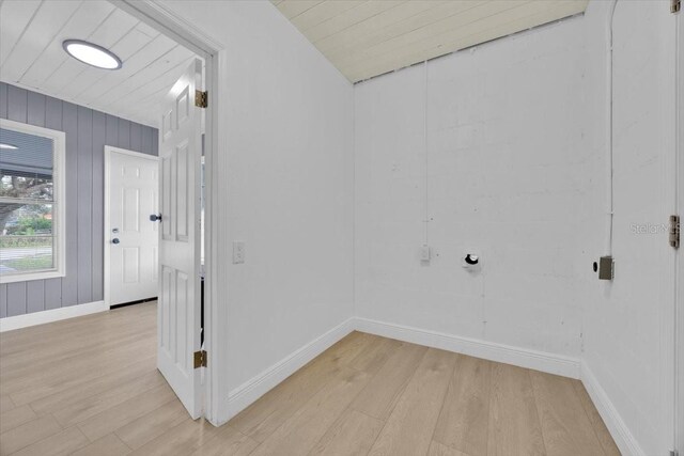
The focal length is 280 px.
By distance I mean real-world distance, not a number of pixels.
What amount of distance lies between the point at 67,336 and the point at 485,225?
12.8ft

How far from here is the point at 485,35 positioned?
2.12m

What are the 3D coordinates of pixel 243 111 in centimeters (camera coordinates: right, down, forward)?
(-57, -68, 162)

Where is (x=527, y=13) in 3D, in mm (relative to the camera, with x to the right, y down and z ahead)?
(1252, -1451, 1889)

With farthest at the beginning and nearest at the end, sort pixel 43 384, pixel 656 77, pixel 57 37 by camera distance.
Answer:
pixel 57 37, pixel 43 384, pixel 656 77

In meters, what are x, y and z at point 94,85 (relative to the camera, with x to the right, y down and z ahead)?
(-2.58, -1.48, 2.91)

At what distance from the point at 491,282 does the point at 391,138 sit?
59.0 inches

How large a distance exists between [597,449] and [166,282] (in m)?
2.56

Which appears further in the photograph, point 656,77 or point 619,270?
point 619,270

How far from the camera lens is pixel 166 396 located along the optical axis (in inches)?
67.7

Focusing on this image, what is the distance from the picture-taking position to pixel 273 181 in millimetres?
1840

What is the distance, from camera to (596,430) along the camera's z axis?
4.64 feet

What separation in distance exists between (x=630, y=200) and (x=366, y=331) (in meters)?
2.14

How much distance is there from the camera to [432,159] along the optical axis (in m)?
2.40

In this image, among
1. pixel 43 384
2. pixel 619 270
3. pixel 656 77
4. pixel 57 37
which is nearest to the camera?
pixel 656 77

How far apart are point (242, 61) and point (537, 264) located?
2.38 m

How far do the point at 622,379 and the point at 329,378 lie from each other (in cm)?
157

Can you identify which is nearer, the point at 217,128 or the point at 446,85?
the point at 217,128

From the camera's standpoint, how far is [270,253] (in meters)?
1.83

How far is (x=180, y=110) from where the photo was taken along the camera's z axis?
1.76 m

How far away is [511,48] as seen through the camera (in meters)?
2.11

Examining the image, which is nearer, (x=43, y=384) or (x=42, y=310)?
(x=43, y=384)

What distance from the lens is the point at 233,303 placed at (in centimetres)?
157
